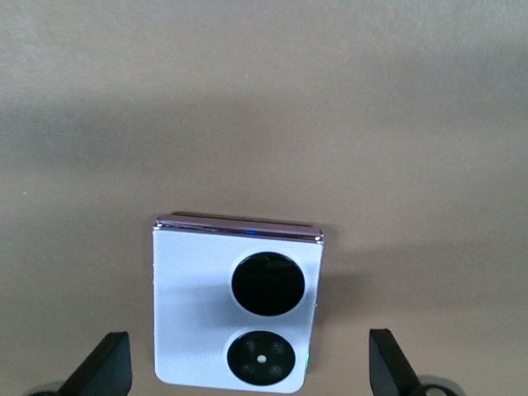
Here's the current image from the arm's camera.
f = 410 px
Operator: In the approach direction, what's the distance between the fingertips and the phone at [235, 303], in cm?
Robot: 1.2 cm.
